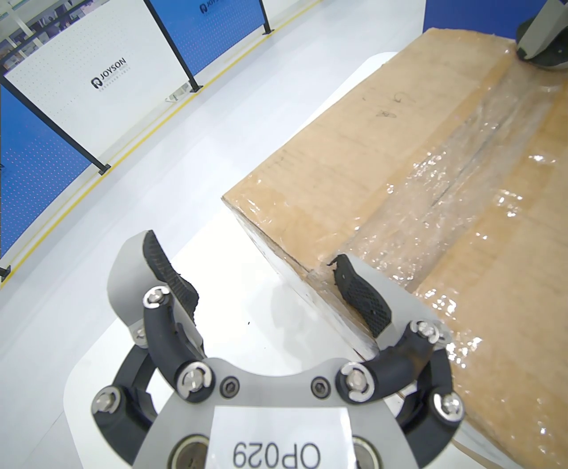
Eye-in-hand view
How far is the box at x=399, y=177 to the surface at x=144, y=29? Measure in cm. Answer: 297
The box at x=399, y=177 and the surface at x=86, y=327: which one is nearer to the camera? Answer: box at x=399, y=177
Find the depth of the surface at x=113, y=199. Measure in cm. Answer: 182
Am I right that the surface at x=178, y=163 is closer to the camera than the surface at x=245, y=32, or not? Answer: yes
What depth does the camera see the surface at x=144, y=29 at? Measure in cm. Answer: 188
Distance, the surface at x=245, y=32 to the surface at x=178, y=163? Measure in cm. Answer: 216
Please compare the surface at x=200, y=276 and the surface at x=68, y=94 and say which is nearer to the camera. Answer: surface at x=200, y=276
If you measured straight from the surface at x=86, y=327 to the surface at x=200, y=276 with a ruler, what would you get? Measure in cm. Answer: 138
